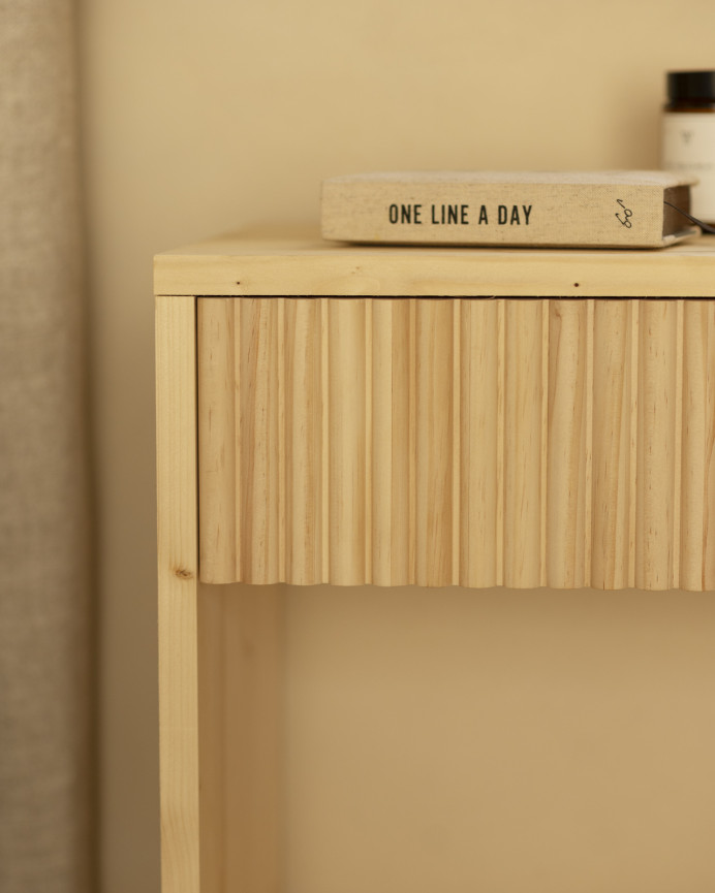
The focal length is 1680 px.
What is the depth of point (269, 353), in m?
0.714
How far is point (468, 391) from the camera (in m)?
0.711
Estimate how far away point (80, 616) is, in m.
0.939
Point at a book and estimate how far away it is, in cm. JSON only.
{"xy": [510, 208], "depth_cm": 73.9}
